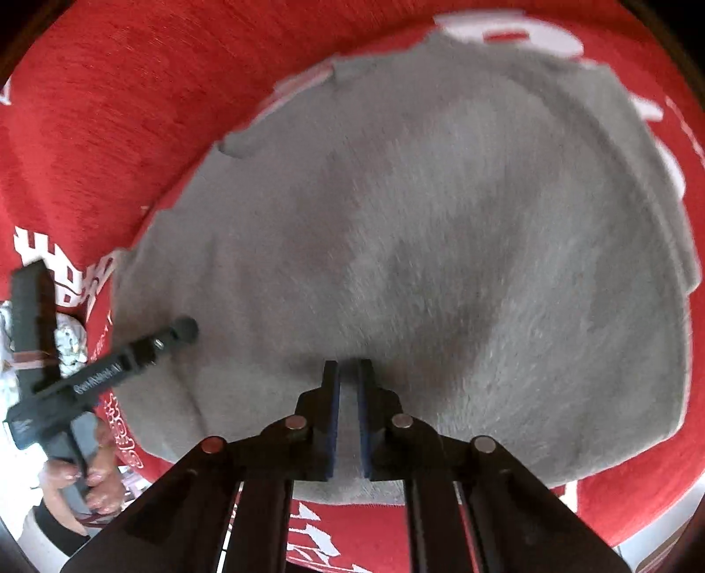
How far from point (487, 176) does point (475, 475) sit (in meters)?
0.13

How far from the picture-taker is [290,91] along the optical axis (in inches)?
6.96

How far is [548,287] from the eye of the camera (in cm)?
10.5

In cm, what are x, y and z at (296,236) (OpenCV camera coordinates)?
(-3.0, -3.7, 15.3)

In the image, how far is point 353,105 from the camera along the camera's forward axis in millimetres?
149

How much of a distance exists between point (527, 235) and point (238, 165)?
20.6 centimetres

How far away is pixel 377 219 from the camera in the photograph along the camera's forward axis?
13.4cm

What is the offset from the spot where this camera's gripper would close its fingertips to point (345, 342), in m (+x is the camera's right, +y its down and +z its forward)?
(-0.002, -0.015, 0.007)

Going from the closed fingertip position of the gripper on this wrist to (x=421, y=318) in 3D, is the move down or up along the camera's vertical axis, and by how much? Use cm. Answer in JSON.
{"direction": "up", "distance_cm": 2.8}

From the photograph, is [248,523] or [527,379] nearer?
[248,523]

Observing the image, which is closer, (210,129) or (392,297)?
(392,297)

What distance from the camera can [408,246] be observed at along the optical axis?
0.421 ft

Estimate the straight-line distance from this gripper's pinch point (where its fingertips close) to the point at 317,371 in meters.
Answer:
0.02

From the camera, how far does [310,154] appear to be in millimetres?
158

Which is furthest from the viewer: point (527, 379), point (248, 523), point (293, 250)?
point (293, 250)

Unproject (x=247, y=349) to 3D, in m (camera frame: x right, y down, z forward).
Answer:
(-0.060, 0.030, 0.154)

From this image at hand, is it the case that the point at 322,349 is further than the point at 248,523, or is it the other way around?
the point at 322,349

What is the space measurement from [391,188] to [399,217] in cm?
1.8

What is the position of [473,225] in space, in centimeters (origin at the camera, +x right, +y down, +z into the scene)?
(6.1, -3.6, 11.9)

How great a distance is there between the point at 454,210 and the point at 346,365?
95 millimetres

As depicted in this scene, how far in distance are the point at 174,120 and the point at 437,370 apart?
28.3cm

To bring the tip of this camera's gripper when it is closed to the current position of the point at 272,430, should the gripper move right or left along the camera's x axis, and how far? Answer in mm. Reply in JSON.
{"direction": "left", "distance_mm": 27}

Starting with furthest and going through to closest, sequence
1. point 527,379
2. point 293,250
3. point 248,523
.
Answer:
1. point 293,250
2. point 527,379
3. point 248,523

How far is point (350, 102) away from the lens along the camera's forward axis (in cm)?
15.0

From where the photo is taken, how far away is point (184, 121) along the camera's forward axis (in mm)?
175

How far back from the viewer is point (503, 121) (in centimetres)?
11.0

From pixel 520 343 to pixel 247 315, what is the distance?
15.1cm
